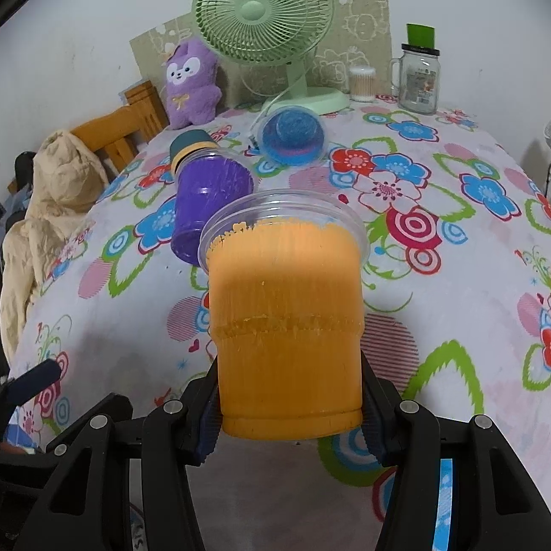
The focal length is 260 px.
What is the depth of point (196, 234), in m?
0.172
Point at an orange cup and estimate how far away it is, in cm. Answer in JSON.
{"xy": [285, 321], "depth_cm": 8.0}
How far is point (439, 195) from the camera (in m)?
0.224
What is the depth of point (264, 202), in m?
0.093
